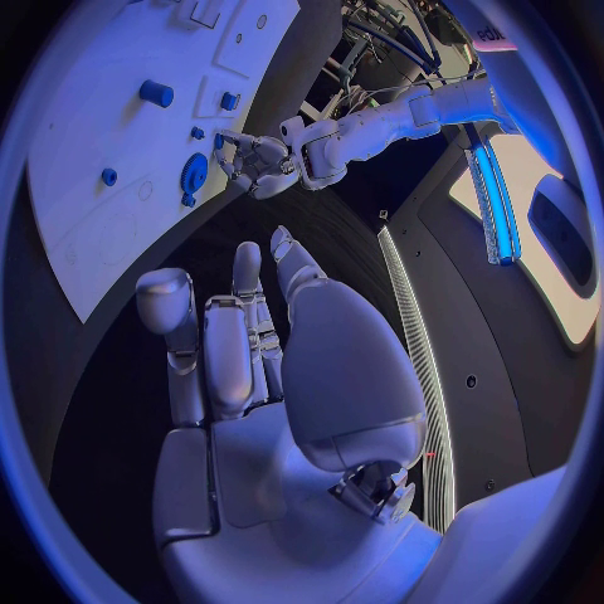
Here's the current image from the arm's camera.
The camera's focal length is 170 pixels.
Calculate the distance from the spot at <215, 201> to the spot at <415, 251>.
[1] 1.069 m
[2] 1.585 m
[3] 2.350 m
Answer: 3
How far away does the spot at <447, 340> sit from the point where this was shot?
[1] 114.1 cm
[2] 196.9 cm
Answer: 1
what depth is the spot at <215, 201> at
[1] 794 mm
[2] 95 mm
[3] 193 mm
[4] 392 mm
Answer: 4
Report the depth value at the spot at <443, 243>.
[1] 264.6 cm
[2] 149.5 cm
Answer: 2
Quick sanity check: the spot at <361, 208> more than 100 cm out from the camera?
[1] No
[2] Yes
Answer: 2
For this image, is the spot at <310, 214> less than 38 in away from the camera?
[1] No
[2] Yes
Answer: 1
